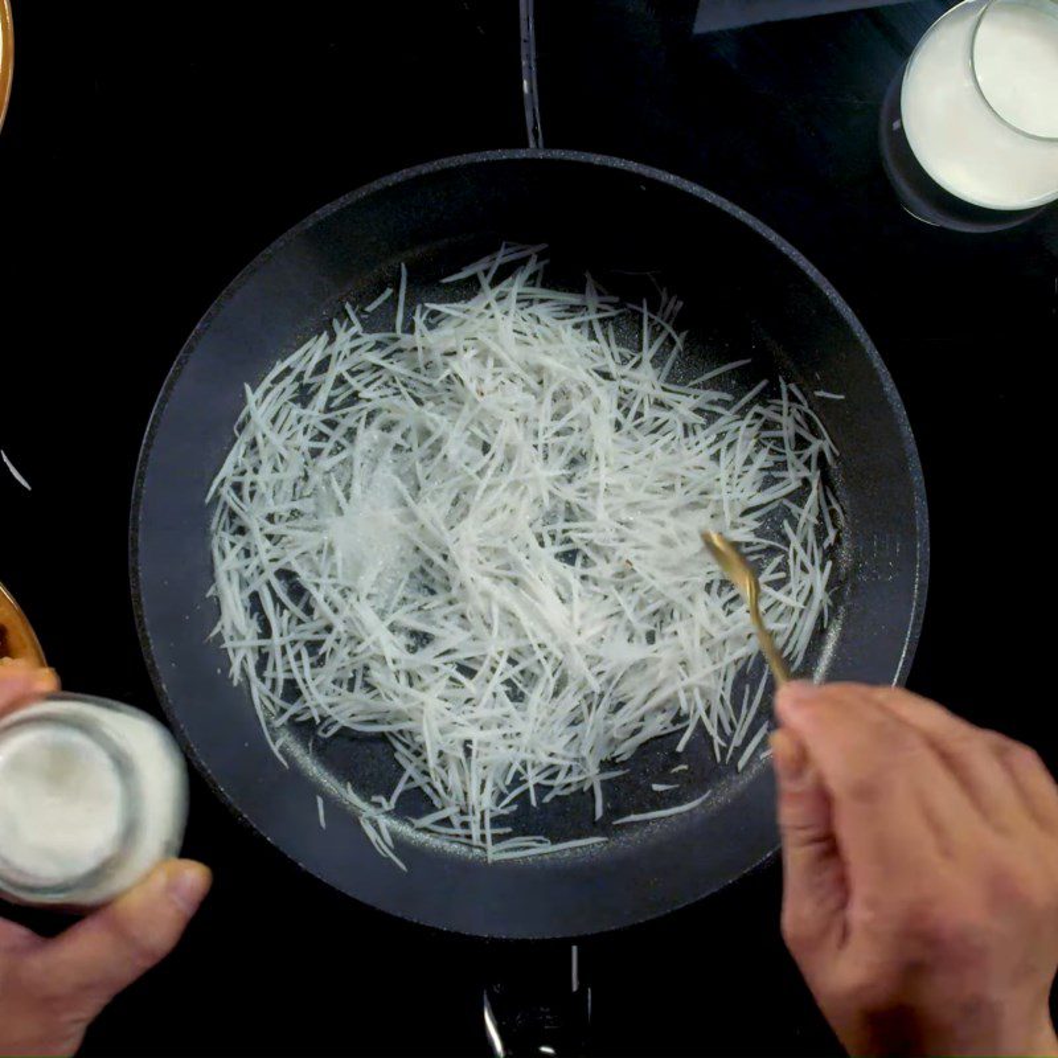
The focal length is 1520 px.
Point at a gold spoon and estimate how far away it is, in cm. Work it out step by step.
Location: (749, 595)
Opposite edges: (717, 533), (786, 680)
Apparent span = sqrt((786 - 717)^2 + (680 - 533)^2) = 162 px
Actual span ≈ 5.5 cm
Depth = focal length * actual span / apparent span = 1520 * 5.5 / 162 = 51.6 cm
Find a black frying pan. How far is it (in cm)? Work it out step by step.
Location: (720, 323)
Opposite edges: (336, 885), (687, 184)
Apparent span = sqrt((687 - 336)^2 + (885 - 184)^2) = 784 px
Actual span ≈ 27.3 cm
Depth = focal length * actual span / apparent span = 1520 * 27.3 / 784 = 52.9 cm
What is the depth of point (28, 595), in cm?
55.6
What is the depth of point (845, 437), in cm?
53.9
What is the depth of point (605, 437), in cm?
53.8
